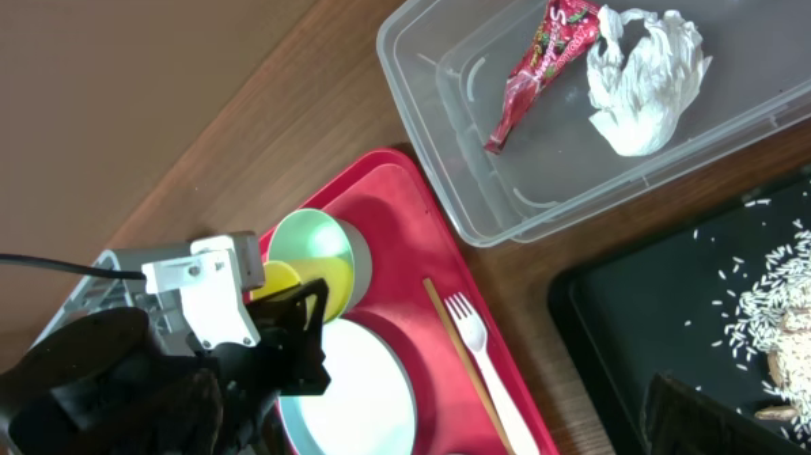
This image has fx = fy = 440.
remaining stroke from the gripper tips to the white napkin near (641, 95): 0.239 m
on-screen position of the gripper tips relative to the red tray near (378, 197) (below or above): Below
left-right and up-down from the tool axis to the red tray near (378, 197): Left 0.056 m / down 0.086 m
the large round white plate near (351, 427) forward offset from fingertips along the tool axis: 0.272 m
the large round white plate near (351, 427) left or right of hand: Left
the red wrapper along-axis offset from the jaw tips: 0.303 m
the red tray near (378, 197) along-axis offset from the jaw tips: 0.355 m
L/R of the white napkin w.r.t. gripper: Right
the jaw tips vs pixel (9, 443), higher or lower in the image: Higher
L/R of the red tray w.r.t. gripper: Left
